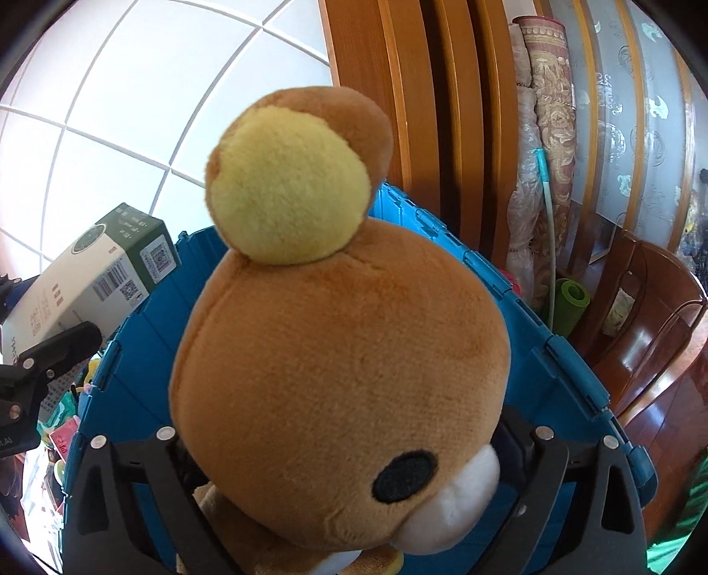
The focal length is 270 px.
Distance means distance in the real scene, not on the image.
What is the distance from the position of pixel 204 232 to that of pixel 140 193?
30.8 cm

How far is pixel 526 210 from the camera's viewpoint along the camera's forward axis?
71.0 centimetres

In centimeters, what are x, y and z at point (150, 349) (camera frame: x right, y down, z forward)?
(-25.4, 6.0, 26.9)

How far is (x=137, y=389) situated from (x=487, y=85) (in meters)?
0.934

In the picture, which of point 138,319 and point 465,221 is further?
point 465,221

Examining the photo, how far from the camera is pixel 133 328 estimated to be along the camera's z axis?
0.814 feet

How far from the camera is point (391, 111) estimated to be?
50.5 cm

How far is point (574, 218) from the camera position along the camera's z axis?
0.865 metres

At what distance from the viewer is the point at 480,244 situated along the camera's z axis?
0.810m

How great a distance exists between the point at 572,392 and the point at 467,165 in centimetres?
63.3

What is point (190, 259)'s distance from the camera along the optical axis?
43.6cm

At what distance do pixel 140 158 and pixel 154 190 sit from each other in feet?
0.334

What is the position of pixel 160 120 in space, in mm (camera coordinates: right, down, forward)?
(-471, -440, 431)

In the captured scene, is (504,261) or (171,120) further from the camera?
(504,261)

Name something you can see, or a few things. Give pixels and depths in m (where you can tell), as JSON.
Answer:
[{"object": "rolled mat", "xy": [549, 133], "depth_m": 0.583}, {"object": "box", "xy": [89, 279]}, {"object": "wooden chair", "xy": [655, 319]}, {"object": "brown plush bear", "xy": [336, 354]}]

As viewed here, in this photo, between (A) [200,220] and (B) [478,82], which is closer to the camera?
(B) [478,82]

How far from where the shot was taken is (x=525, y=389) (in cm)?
17.2

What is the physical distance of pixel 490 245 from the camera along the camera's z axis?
31.12 inches
